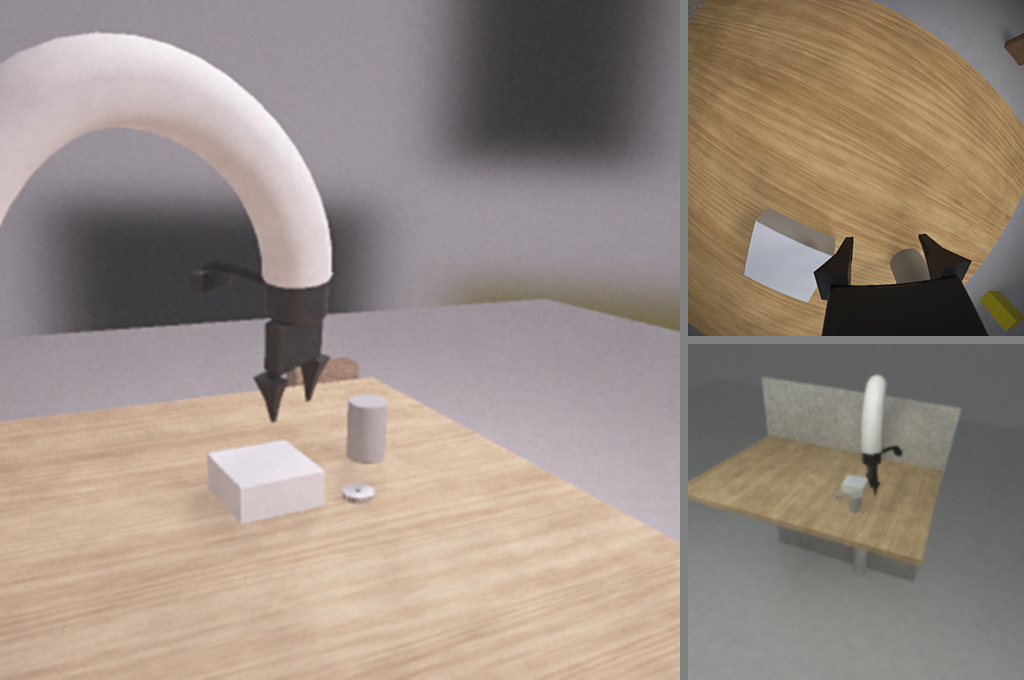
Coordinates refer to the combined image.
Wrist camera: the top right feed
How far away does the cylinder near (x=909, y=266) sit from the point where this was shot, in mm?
183
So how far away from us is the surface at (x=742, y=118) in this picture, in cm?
17.7
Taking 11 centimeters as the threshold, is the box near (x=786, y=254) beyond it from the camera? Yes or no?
Yes.
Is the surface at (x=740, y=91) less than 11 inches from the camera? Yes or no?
Yes.
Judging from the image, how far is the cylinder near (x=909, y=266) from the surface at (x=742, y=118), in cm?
26.9
